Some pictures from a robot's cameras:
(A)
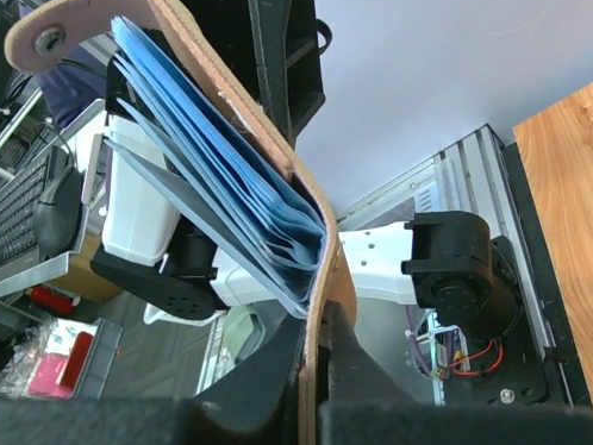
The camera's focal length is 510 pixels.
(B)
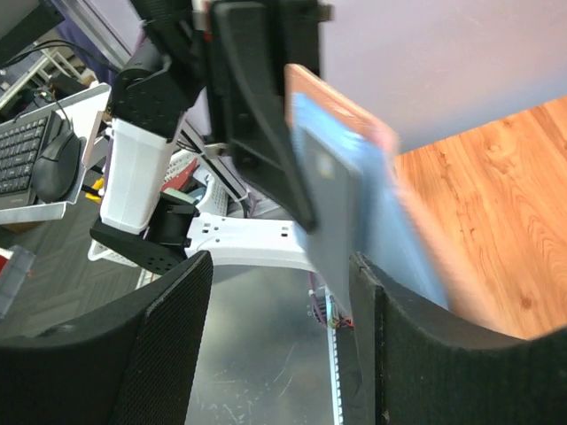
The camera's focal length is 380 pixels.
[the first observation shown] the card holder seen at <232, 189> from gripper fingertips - 4.5 cm
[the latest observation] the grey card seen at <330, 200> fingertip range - 4.2 cm
